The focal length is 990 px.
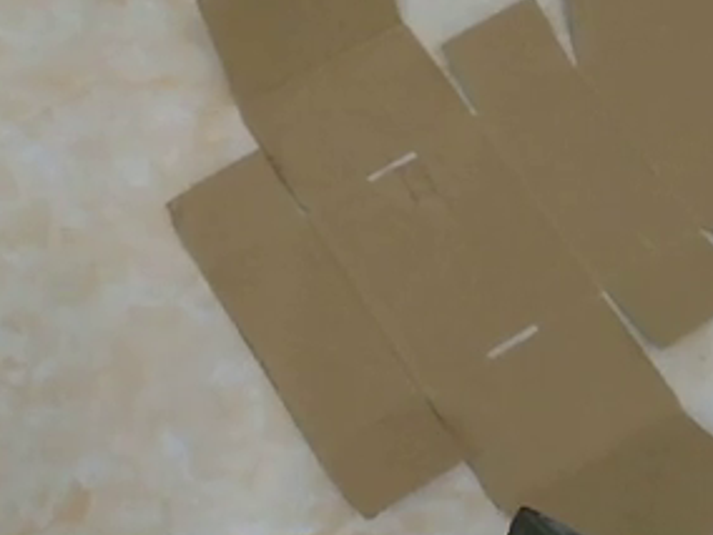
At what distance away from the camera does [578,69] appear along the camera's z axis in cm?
52.8

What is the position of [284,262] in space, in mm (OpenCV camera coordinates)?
(-35, -2, 479)

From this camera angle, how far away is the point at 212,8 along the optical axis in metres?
0.484

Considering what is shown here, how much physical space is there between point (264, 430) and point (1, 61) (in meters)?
0.236

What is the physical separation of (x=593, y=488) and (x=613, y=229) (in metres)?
0.127

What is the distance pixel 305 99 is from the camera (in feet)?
1.670

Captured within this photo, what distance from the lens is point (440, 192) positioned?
49.8cm

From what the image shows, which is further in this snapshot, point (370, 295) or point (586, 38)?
point (586, 38)

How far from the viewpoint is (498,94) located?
1.703ft

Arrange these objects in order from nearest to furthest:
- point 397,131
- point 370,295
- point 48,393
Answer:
point 48,393 < point 370,295 < point 397,131

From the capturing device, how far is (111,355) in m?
0.457

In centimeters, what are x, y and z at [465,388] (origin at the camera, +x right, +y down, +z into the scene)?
(5.0, 5.7, 46.5)

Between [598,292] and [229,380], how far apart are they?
18.0cm

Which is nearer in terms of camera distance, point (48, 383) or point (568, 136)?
point (48, 383)

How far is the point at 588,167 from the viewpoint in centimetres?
50.9

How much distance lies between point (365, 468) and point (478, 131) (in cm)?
17.9

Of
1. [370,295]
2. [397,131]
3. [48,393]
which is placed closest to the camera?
[48,393]

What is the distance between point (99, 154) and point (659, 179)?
0.276 meters

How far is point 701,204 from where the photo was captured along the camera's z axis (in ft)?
1.662

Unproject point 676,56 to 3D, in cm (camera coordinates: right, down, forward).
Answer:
(15.9, -10.4, 53.5)

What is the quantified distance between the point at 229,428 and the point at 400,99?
0.614 ft

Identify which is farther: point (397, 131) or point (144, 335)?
point (397, 131)

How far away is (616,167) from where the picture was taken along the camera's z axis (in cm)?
51.0
